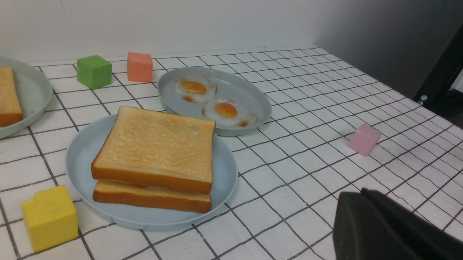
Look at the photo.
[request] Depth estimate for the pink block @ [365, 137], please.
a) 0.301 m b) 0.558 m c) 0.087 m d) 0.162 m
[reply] b)
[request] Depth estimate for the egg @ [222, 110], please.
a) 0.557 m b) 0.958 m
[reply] a)
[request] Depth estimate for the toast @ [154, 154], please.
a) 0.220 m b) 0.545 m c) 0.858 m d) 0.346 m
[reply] d)
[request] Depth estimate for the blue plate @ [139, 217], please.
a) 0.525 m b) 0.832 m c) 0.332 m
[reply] c)
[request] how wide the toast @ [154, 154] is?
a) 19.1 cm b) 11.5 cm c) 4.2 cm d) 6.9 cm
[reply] b)
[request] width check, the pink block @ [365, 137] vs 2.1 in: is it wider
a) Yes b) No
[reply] b)
